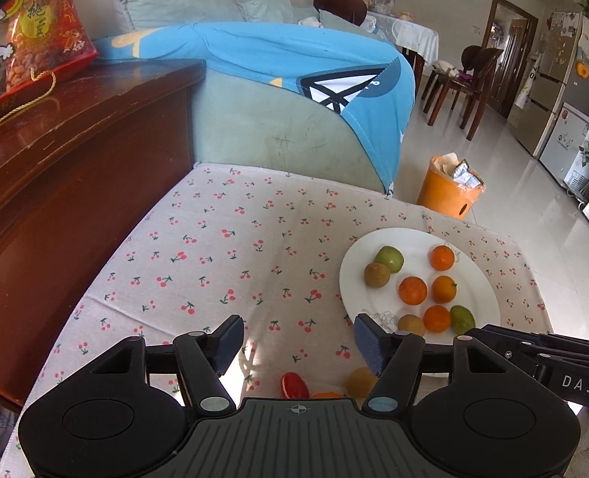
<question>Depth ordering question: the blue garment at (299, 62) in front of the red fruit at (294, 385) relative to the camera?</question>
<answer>No.</answer>
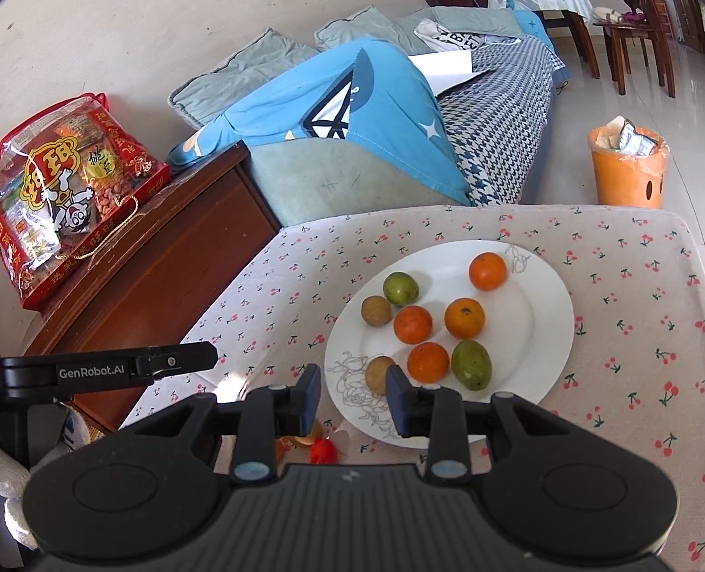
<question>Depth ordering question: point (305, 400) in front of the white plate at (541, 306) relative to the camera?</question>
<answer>Yes.</answer>
